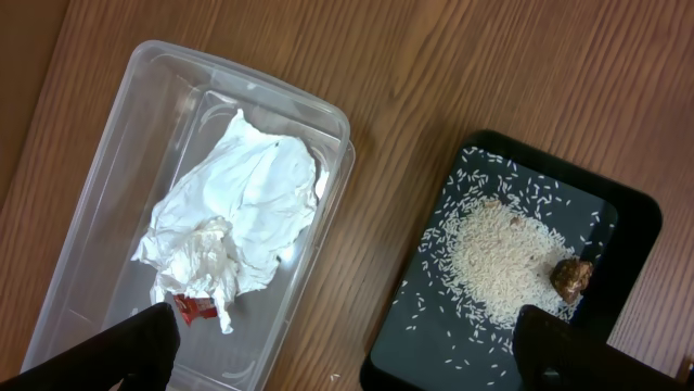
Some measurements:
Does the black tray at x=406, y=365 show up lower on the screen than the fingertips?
Yes.
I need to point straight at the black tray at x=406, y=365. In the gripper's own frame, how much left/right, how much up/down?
Move 6.3 centimetres right and 24.1 centimetres down.
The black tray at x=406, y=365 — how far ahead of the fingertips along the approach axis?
It's 18.6 centimetres.
